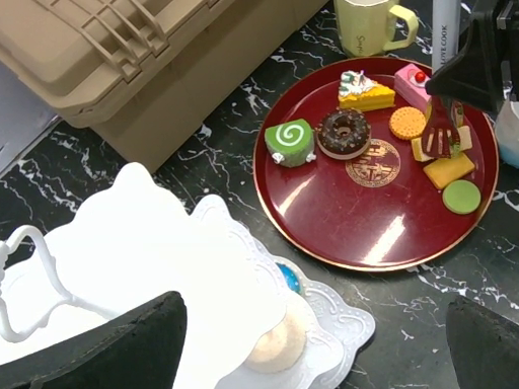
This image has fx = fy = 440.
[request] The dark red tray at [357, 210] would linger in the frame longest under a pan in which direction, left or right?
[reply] right
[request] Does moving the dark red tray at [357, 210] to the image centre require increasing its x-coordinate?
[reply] no
